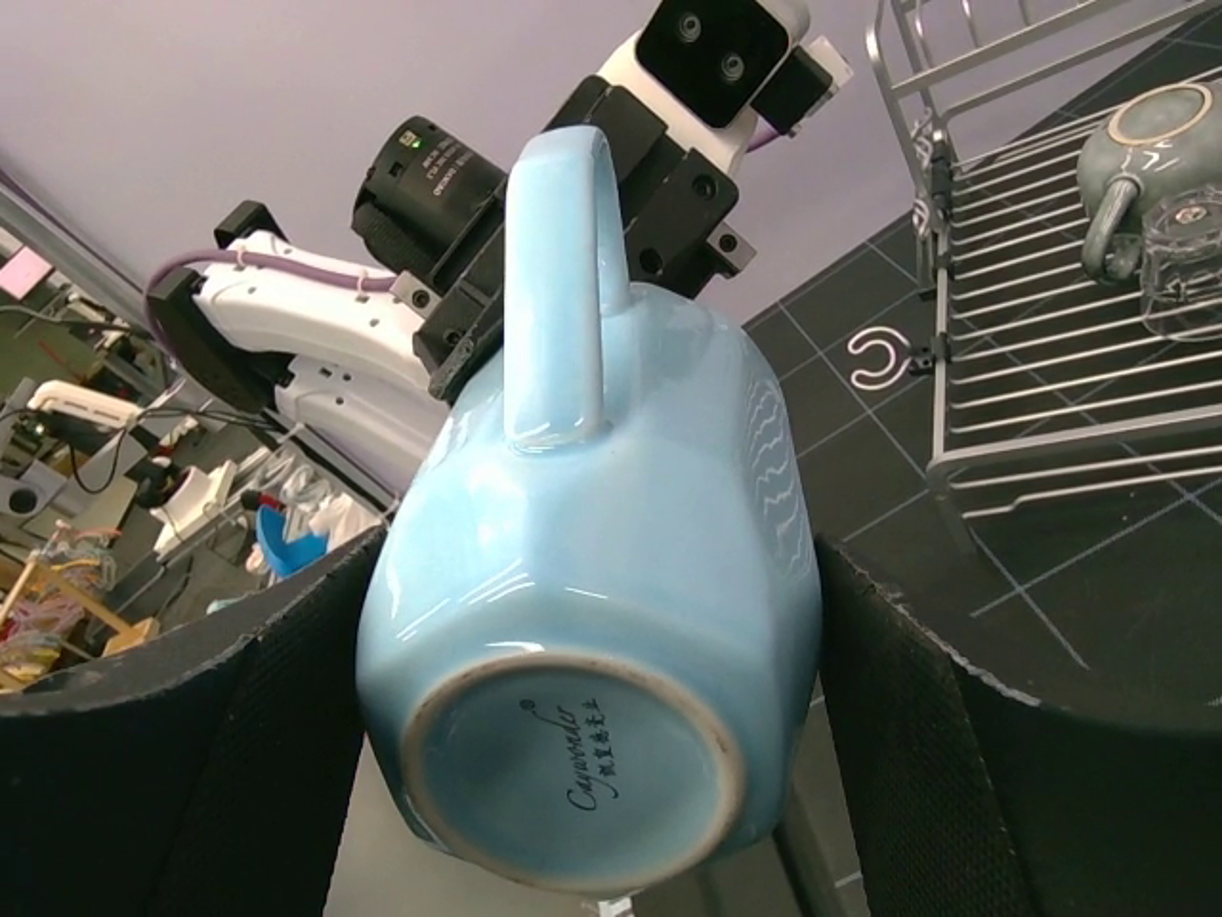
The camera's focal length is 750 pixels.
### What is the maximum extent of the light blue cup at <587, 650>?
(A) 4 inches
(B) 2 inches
A

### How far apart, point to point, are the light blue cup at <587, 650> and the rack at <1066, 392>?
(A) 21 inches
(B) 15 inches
A

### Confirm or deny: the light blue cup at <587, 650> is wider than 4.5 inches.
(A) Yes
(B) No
B

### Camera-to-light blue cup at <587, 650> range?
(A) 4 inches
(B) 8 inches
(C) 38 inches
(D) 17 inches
A

